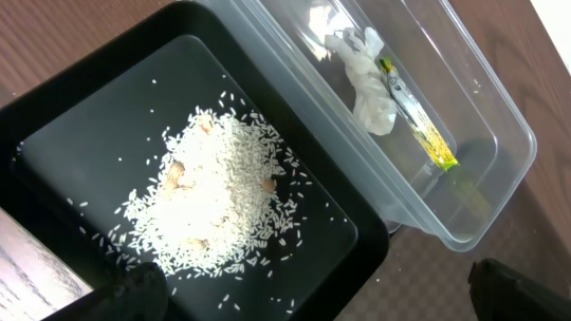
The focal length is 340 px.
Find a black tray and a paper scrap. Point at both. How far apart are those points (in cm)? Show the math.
Black tray: pixel (71, 126), depth ≈ 25.3 cm
Paper scrap: pixel (361, 73), depth ≈ 31.6 cm
Gap in the image plane ≈ 23.0 cm
Depth gap = 31.6 - 25.3 = 6.3 cm
Total distance = √(gap in the image plane² + depth gap²) = √(23.0² + 6.3²) = 23.8 cm
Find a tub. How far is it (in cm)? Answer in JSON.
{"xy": [503, 126], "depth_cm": 30.5}
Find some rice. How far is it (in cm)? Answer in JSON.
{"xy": [213, 205], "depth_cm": 28.8}
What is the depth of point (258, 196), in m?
0.30
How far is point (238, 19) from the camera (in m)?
0.24
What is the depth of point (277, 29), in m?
0.21
